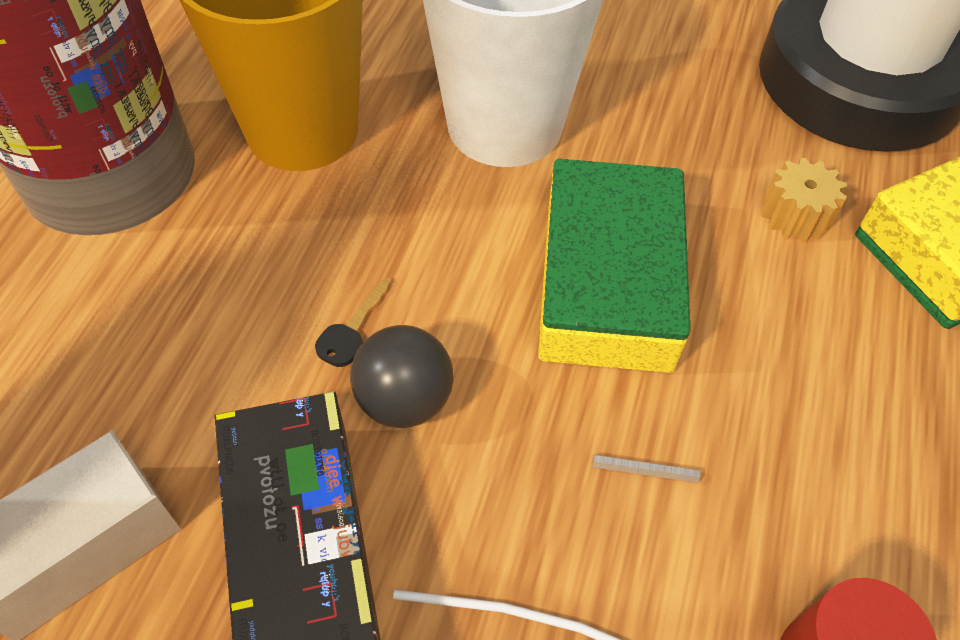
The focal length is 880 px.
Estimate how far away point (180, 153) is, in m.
0.437
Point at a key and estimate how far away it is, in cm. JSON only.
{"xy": [348, 333], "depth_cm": 39.8}
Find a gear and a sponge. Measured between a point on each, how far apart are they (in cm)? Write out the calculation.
Gear: pixel (803, 199), depth ≈ 42.1 cm
Sponge: pixel (615, 267), depth ≈ 38.3 cm
Gap in the image plane ≈ 10.2 cm
Depth gap = 42.1 - 38.3 = 3.8 cm
Distance = √(gap in the image plane² + depth gap²) = √(10.2² + 3.8²) = 10.9 cm
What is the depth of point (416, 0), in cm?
53.7
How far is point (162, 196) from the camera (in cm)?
43.5
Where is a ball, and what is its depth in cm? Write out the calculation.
Location: (401, 376)
Edge pixels: (350, 376), (452, 376)
Size in pixels = 452 - 350 = 102 px
True size ≈ 4.1 cm
Distance from the camera = focal length × true size / size in pixels = 880 × 4.1 / 102 = 35.4 cm
